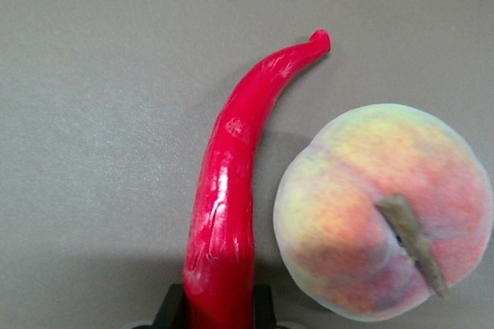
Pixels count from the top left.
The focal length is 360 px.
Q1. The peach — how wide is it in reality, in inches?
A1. From the image, the width of the peach is estimated at 4 inches.

